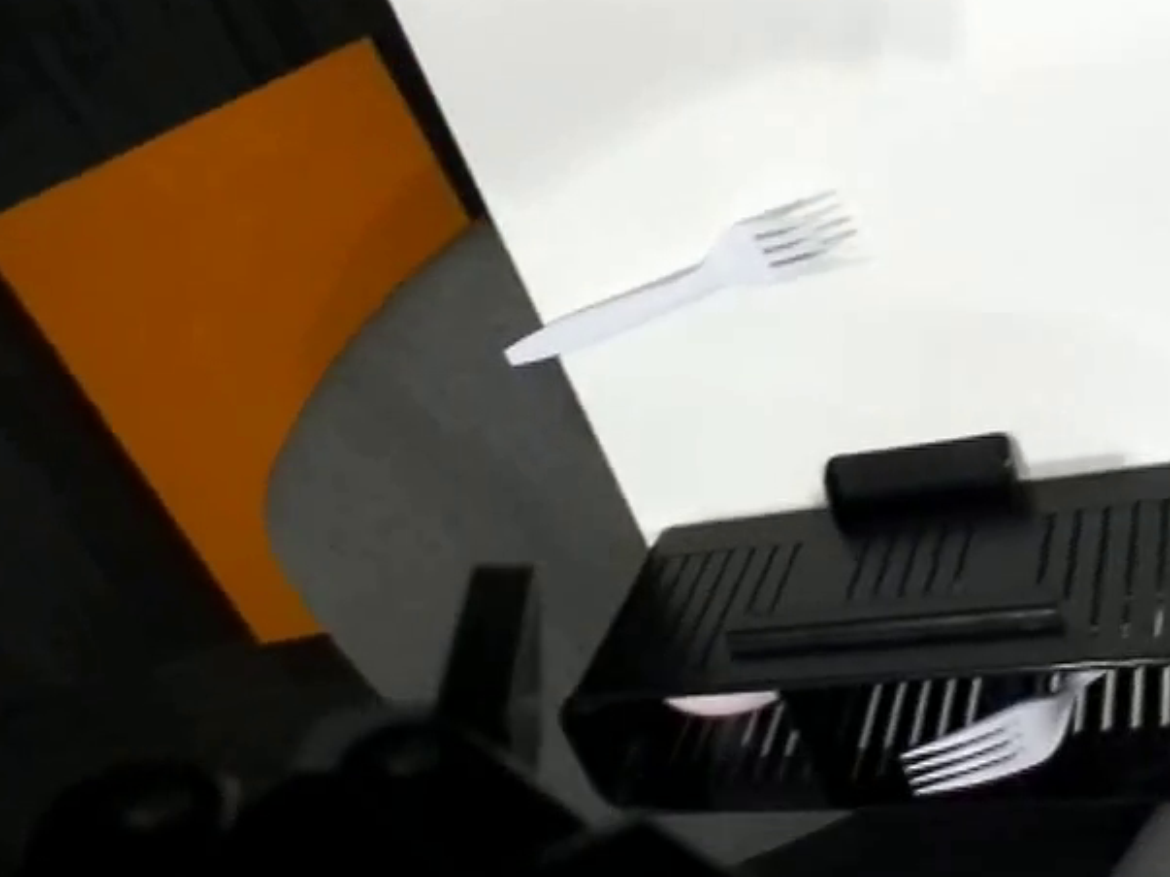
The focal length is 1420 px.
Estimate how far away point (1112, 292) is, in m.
0.490
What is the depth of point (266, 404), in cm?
161.5
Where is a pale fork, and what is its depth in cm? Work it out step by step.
Location: (980, 755)
Edge pixels: (913, 787), (1076, 705)
Apparent size = √((1076 - 913)² + (787 - 705)²) = 182 px
True size ≈ 6.0 cm
Distance = focal length · true size / apparent size = 1420 · 6.0 / 182 = 46.8 cm
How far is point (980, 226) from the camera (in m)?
0.493
